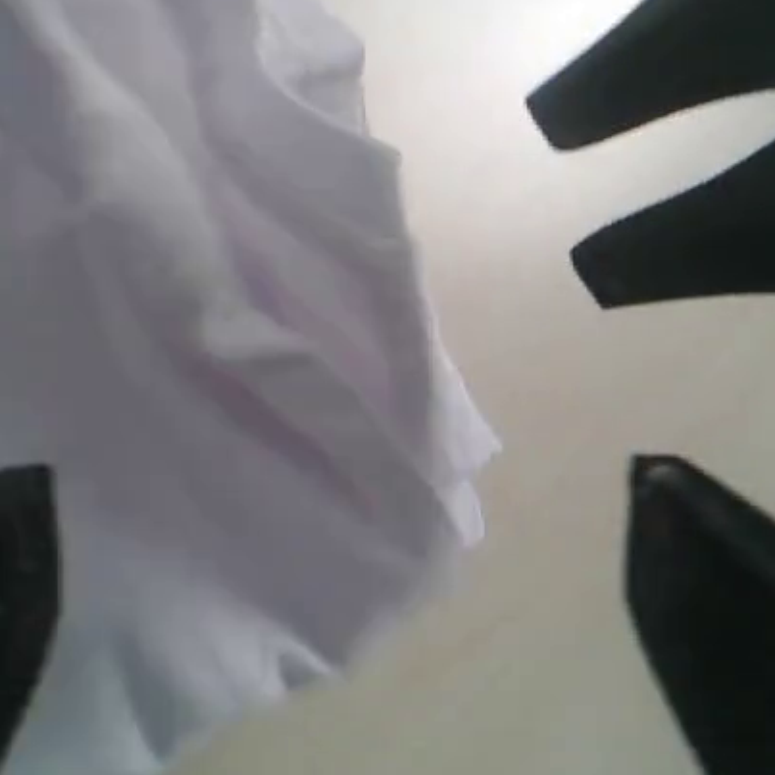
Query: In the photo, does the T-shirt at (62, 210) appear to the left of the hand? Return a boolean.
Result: True
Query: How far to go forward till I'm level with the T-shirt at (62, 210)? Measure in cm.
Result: Around 9.8cm forward.
